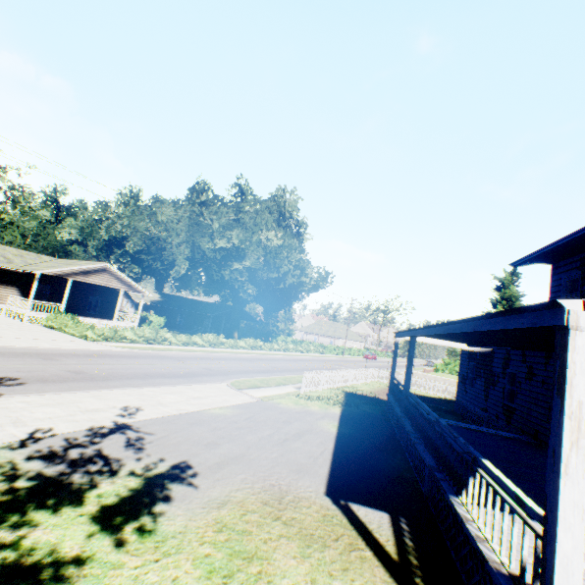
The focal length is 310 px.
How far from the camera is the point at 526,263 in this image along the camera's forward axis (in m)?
13.2

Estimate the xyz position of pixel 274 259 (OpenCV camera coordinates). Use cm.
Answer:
(-219, -399, 3792)

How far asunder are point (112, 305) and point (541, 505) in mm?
41025

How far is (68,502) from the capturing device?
18.0 ft

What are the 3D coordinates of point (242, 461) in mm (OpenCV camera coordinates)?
(-1280, 4373, 8196)

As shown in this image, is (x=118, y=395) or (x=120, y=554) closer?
(x=120, y=554)

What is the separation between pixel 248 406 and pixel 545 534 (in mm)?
11390

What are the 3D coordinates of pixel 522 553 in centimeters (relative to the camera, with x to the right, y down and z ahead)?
(277, 314, 382)

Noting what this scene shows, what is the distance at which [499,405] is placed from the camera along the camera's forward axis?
15.3 m

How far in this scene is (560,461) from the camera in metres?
3.24

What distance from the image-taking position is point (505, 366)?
1524 centimetres

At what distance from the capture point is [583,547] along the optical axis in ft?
10.2

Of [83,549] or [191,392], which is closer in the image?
[83,549]

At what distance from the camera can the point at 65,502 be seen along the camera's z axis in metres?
5.46

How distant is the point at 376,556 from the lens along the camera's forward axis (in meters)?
5.49

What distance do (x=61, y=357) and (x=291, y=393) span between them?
12174 millimetres

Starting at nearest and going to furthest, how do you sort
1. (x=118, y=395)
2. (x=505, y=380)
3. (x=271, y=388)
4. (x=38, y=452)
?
(x=38, y=452) → (x=118, y=395) → (x=505, y=380) → (x=271, y=388)

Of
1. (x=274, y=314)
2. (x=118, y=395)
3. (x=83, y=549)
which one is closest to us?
(x=83, y=549)

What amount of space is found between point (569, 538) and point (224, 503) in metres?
5.41

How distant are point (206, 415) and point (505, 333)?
32.1 feet

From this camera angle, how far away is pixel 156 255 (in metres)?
58.0

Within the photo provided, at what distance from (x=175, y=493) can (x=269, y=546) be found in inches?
86.6
